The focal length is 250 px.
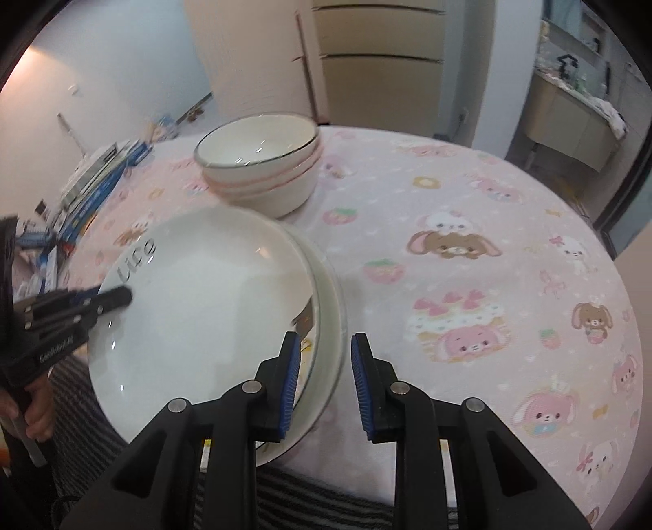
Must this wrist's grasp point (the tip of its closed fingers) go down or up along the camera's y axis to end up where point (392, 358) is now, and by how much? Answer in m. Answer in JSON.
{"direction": "down", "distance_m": 0.026}

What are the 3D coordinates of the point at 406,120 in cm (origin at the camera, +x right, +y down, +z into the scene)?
(38.5, -73.4, 98.2)

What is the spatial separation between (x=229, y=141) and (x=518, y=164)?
201.9 centimetres

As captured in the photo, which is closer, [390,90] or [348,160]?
[348,160]

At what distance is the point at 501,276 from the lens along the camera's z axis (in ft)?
0.65

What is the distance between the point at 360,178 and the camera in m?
0.28

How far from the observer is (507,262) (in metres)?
0.20

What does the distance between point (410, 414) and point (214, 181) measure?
0.21 m

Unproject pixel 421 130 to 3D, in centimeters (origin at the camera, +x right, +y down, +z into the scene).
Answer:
(46.7, -70.5, 101.4)

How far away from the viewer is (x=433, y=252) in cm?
21.9

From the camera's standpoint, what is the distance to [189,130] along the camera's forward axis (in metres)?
2.15

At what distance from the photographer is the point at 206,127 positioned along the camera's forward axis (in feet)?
6.83

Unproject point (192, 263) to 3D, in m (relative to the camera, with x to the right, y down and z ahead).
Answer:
(-0.125, -0.011, 0.210)

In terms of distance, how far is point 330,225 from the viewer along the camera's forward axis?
0.25 meters

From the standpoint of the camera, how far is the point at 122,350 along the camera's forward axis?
0.16 meters

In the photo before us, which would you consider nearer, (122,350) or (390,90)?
(122,350)

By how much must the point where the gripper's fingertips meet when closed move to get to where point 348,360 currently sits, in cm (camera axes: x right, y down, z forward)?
(1.5, 2.7, 4.9)

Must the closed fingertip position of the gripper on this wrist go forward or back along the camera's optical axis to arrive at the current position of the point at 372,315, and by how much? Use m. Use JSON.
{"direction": "forward", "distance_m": 0.066}

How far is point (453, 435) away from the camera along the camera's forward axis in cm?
6.1

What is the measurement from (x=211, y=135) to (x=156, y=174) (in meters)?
0.26

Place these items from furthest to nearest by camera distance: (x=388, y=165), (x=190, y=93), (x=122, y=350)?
(x=190, y=93) > (x=388, y=165) > (x=122, y=350)

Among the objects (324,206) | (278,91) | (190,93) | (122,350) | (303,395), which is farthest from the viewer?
(190,93)

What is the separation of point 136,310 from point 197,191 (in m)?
0.20

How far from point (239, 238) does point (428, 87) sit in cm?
111.3

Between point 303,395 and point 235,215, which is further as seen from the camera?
point 235,215

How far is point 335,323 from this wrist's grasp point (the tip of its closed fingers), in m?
0.02

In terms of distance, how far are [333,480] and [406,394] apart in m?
0.12
